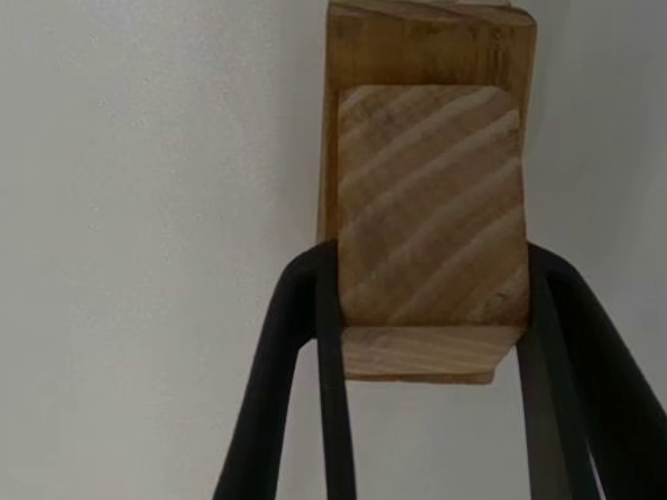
Input: What's the camera depth reading for the surface at 68,70?
Output: 17.2 centimeters
Input: Give me the depth of the surface at 523,334.
Output: 11.4 centimeters
Input: Give me the range from the camera to the surface at 152,453.
Output: 21.1 centimeters
Input: Say the depth of the surface at 9,410.
Output: 20.8 centimeters
Input: distance the surface at 279,107 and the surface at 523,334
Output: 7.9 centimeters
